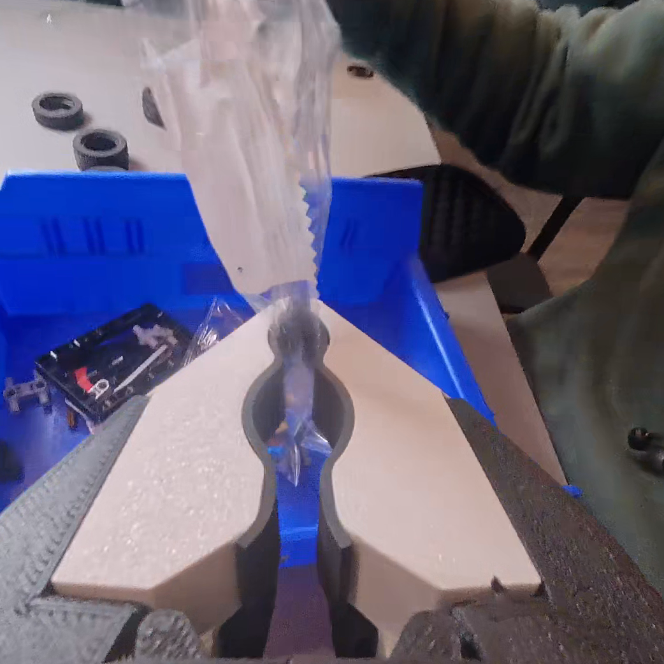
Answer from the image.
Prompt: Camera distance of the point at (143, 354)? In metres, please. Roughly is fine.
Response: ~0.31 m

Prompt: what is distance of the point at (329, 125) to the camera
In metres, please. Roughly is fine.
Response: ~0.10 m

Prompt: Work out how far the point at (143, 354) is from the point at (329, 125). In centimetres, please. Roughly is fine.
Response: ~25 cm

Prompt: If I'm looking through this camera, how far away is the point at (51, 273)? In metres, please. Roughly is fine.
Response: ~0.31 m

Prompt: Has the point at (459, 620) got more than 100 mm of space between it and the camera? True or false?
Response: false

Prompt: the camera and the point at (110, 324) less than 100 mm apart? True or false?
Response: false

